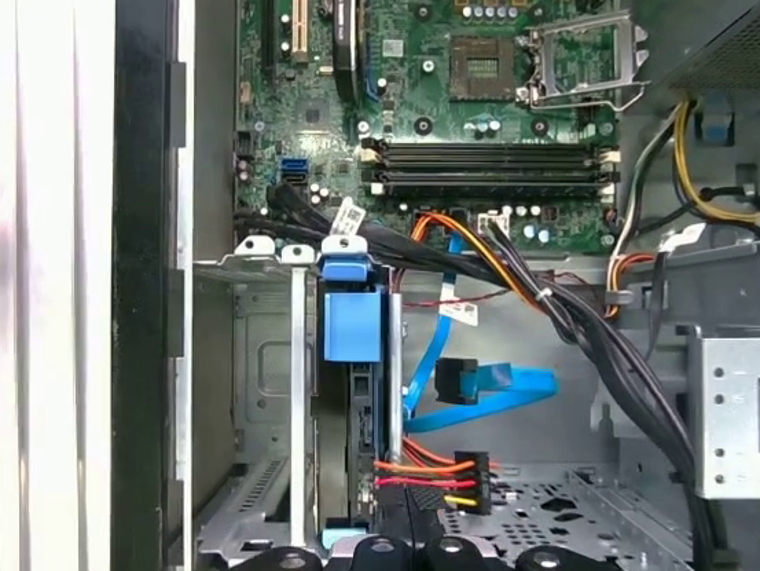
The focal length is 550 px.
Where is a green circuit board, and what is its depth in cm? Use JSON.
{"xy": [294, 114], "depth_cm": 35.1}
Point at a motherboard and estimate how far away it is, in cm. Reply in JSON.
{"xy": [385, 73], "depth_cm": 35.3}
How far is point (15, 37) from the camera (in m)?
0.371
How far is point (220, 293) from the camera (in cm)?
32.6
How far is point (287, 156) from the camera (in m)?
0.351
